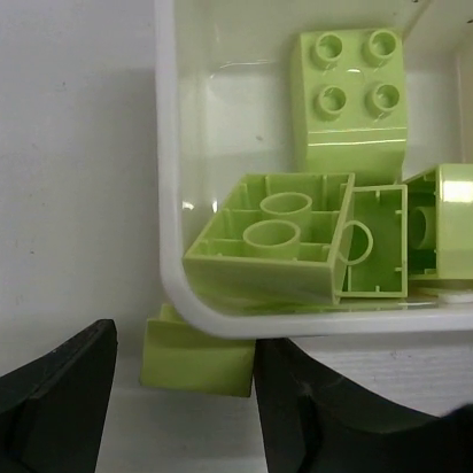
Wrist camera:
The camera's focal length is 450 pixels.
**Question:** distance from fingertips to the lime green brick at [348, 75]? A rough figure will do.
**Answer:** 9 centimetres, roughly.

